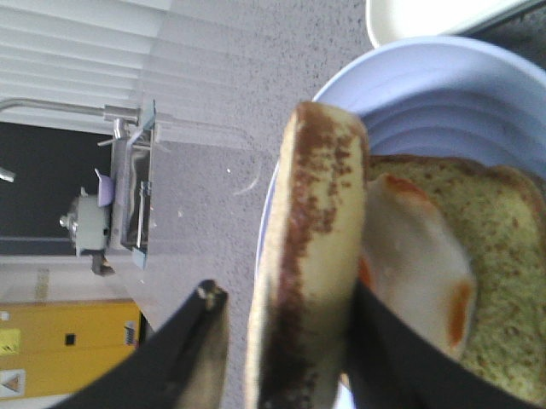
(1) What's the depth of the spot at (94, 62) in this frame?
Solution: Approximately 112.8 cm.
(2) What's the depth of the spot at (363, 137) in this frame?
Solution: Approximately 9.8 cm.
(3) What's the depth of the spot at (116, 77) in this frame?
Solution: Approximately 122.2 cm.
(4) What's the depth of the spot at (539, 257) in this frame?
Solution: Approximately 12.0 cm.
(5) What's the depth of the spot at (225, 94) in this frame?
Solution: Approximately 47.8 cm.
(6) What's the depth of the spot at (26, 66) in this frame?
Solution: Approximately 115.1 cm.
